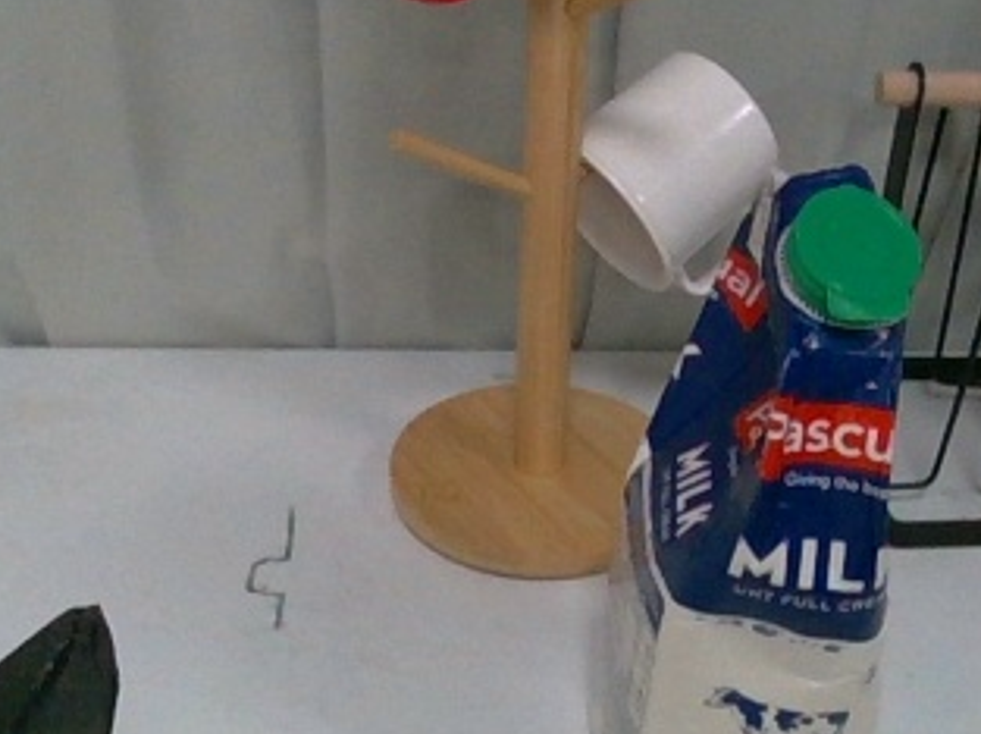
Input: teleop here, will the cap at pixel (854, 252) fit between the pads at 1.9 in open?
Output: Yes.
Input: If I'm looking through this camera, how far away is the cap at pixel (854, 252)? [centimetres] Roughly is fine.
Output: About 28 cm from the camera.
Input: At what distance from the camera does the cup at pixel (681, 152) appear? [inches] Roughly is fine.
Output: Approximately 18 in.
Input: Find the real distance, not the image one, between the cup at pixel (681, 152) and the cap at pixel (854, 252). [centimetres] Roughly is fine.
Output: Roughly 19 cm.
